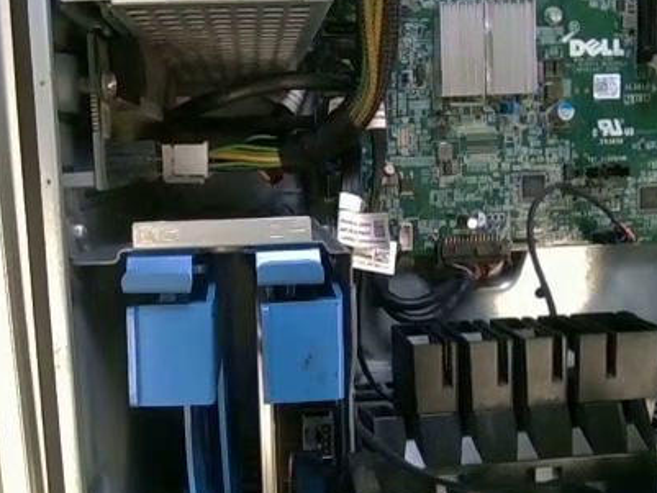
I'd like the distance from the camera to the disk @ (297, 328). It's 16.1 centimetres away.
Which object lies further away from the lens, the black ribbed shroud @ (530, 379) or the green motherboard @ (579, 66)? The green motherboard is further.
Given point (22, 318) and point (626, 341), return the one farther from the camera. It's point (22, 318).
